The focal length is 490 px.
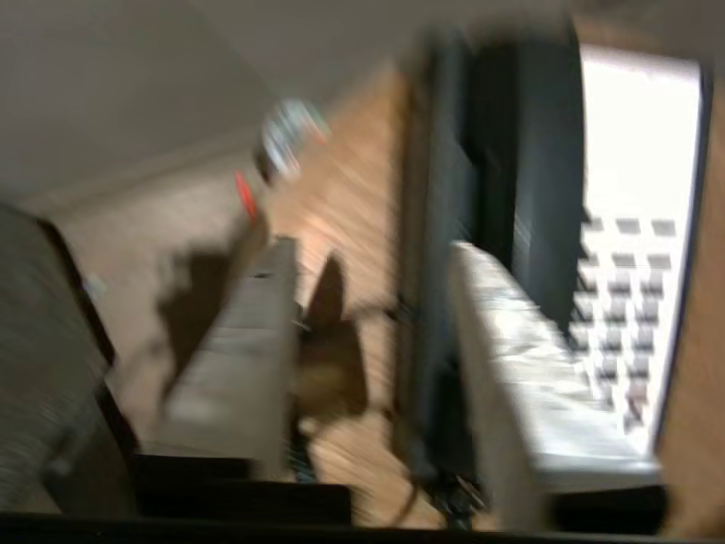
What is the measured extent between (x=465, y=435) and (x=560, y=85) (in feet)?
0.52

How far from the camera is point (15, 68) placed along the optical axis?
269 mm

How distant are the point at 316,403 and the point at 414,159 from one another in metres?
0.13

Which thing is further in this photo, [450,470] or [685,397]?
[685,397]

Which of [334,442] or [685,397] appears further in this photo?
[685,397]

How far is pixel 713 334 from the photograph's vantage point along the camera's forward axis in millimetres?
360

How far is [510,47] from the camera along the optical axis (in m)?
0.21

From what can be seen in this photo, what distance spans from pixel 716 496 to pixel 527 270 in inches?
10.94

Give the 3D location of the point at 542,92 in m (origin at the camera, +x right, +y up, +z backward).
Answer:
(0.073, 0.073, -0.209)

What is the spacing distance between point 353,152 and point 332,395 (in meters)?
0.12

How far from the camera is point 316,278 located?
0.24m

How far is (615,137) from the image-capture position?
0.867ft

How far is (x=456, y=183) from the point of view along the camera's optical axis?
22.4cm

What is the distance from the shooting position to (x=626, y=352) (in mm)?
274

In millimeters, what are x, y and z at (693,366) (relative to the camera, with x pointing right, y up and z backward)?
(226, -65, -356)

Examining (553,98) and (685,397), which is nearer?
(553,98)

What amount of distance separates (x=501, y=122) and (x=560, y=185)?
3.6 cm

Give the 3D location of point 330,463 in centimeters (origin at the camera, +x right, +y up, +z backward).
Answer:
(-1.7, -9.8, -25.4)

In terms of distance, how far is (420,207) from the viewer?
9.15 inches

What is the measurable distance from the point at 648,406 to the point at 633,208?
0.11m

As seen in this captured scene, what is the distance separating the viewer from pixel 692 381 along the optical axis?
1.164 ft
